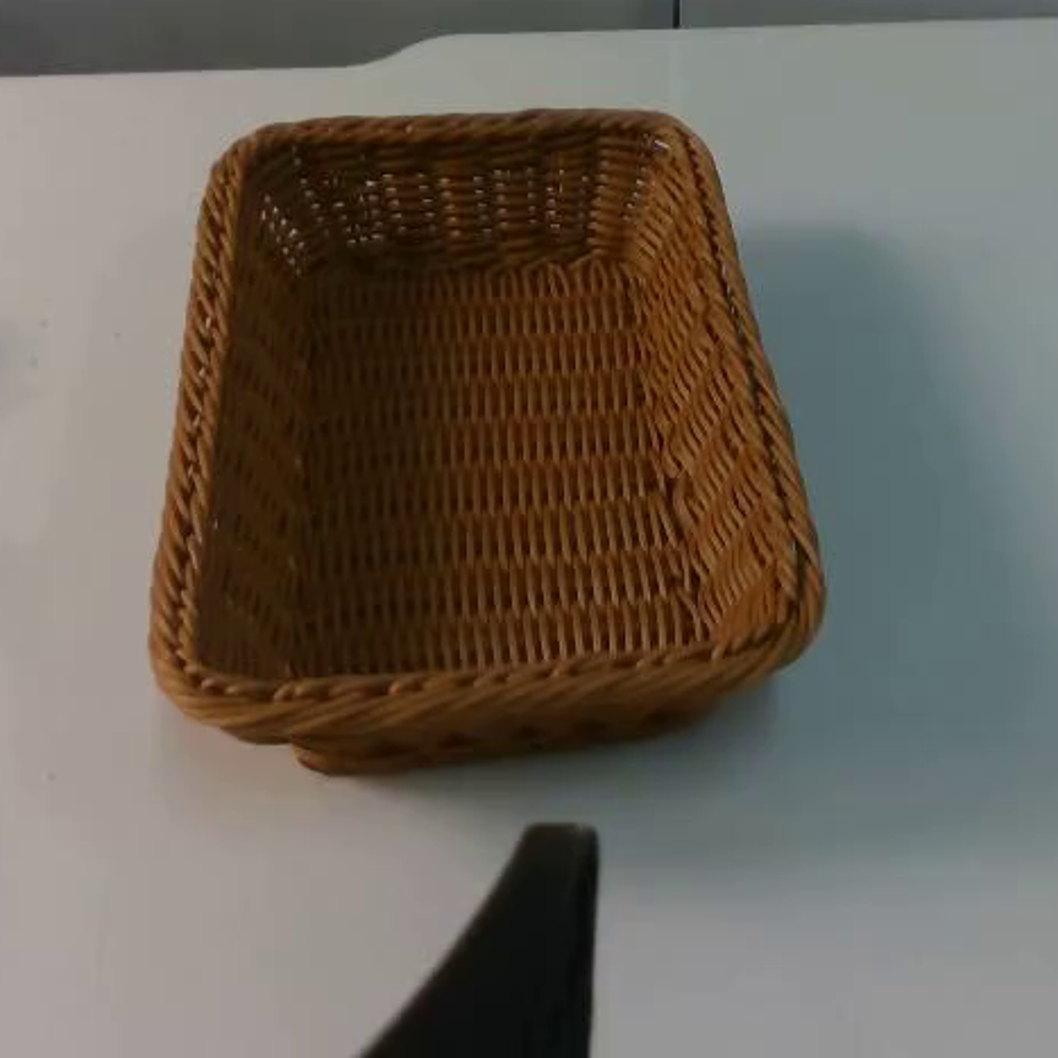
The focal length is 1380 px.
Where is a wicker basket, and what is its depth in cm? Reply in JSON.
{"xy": [485, 438], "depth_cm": 53.3}
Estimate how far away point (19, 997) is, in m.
0.393
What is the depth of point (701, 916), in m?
0.411
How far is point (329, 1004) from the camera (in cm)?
39.2
